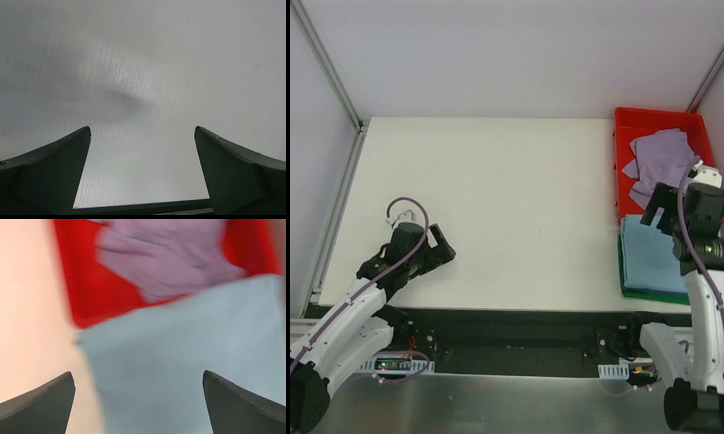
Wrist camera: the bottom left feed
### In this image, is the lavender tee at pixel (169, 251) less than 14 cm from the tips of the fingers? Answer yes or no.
no

